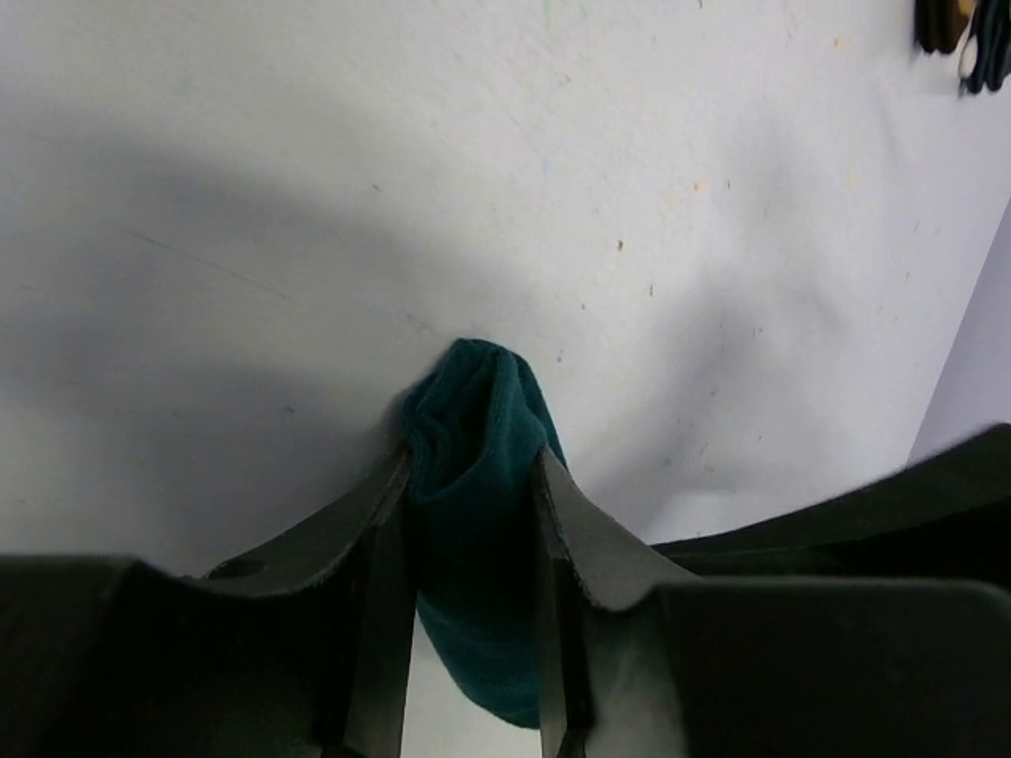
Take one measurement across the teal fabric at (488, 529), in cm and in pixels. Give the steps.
Real span ≈ 9.6 cm
Edges: (475, 340), (502, 717)
Apparent span = √((502 - 475)² + (717 - 340)²) = 378 px
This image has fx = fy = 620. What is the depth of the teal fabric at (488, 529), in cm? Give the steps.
Distance = focal length · real span / apparent span = 620 · 9.6 / 378 = 15.7 cm
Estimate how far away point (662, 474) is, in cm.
25.3
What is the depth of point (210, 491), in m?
0.120
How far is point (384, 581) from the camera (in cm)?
9.1
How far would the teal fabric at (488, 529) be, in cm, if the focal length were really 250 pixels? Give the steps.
Distance = focal length · real span / apparent span = 250 · 9.6 / 378 = 6.3 cm
